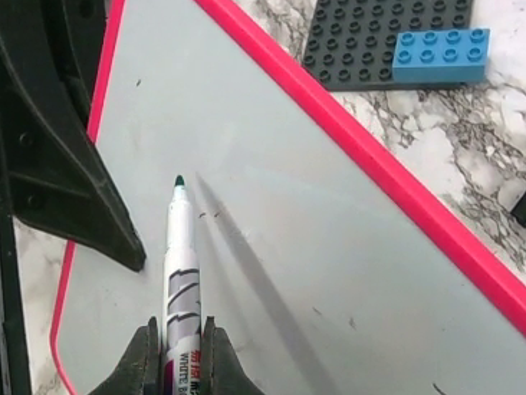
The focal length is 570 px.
For the blue brick, the width is 0.038 meters.
The span of the blue brick along its longest direction is 0.063 meters.
Measured from the camera, the farther of the marker and the blue brick is the blue brick.
